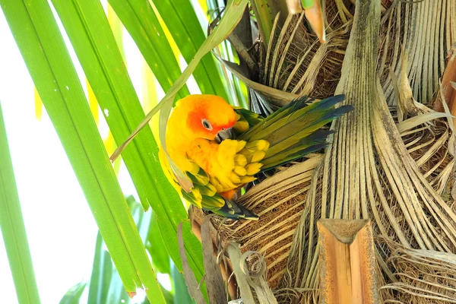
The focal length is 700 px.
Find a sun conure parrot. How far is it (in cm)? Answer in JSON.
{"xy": [239, 145], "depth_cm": 67.9}
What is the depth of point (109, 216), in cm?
53.8
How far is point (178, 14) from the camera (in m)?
0.64
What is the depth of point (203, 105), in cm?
73.4
